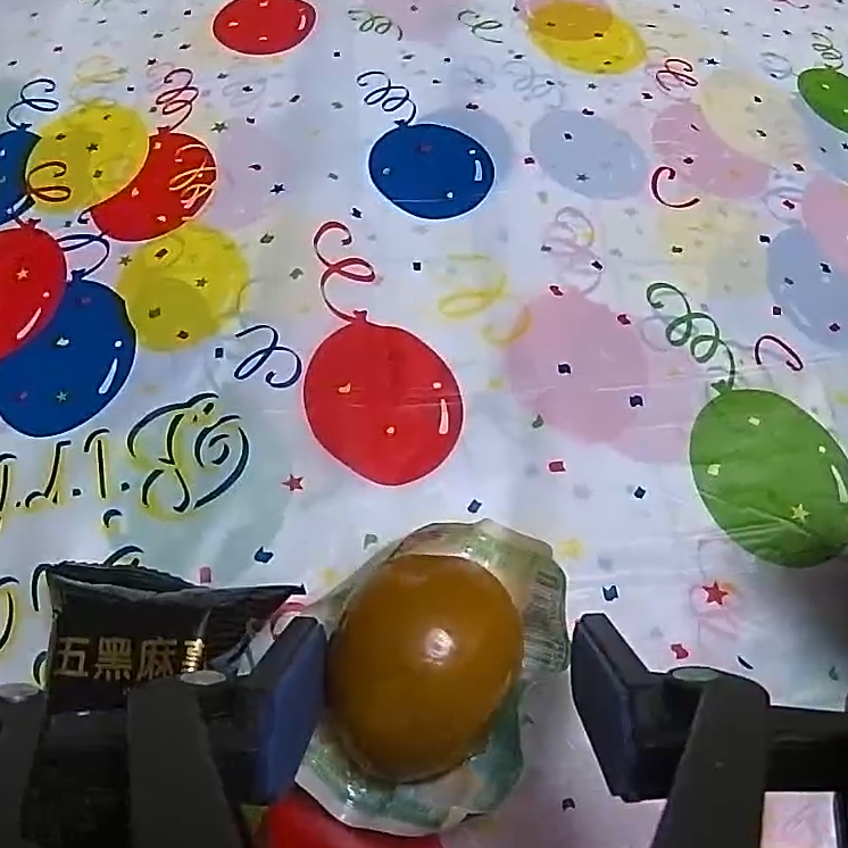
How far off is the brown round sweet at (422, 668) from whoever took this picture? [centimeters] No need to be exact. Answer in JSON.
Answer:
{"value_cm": 14}
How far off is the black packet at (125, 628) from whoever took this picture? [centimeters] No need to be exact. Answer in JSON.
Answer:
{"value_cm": 15}
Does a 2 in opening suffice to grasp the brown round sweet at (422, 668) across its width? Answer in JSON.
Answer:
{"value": true}
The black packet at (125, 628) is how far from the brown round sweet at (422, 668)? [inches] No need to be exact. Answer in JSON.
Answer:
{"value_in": 2}
